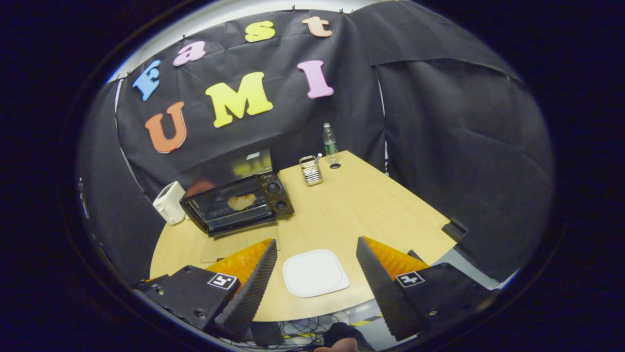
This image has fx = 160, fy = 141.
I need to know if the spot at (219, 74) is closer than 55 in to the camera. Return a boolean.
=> True
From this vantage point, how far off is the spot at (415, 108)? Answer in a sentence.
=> I'd estimate 30.2 in.
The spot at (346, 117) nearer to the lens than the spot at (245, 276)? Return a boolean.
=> False
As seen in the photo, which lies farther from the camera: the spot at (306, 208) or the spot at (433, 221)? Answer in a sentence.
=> I think the spot at (306, 208).
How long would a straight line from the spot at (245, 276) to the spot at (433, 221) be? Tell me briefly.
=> Close to 17.7 in.
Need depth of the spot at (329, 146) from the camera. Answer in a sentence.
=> It's about 30.1 in away.
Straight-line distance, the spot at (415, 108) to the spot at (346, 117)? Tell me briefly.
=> ~18.4 in
